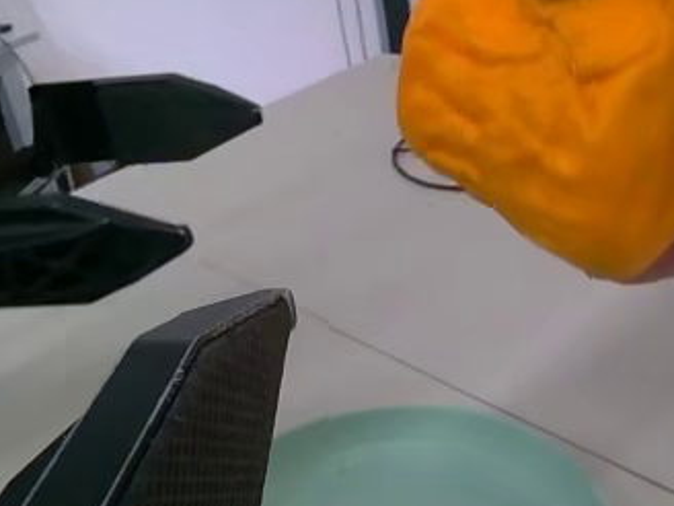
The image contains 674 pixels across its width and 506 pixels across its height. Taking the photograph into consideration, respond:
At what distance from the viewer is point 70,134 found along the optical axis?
11.00 inches

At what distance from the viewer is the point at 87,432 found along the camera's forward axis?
0.070 m

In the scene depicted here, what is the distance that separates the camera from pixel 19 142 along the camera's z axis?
26.3cm

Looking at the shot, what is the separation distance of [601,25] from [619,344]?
1.026ft

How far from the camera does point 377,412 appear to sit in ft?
1.291

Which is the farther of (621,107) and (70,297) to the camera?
(70,297)

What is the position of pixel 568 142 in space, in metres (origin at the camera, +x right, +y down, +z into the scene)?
(0.042, -0.020, 0.144)

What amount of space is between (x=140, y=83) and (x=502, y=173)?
0.517 feet

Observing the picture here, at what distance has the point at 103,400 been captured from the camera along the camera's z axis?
0.244 feet

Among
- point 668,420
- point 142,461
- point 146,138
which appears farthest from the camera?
point 668,420

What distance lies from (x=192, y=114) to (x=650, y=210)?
6.77 inches

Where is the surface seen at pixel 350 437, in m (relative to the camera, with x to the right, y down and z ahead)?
(0.007, 0.088, 0.388)

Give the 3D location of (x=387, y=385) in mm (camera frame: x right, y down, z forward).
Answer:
(27, 70, 427)

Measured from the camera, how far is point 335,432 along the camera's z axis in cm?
39.1

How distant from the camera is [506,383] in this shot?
41.1 cm

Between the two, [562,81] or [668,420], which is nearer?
[562,81]

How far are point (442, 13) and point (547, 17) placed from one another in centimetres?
2.1

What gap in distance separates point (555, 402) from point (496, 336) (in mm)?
64

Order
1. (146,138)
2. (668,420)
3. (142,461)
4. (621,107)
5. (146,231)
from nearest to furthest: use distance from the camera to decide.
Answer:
(142,461) → (621,107) → (146,231) → (146,138) → (668,420)

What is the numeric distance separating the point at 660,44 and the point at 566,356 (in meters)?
0.306

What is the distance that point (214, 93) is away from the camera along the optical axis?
0.277 meters

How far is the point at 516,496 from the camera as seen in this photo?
1.110 feet

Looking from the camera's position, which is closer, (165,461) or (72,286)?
(165,461)
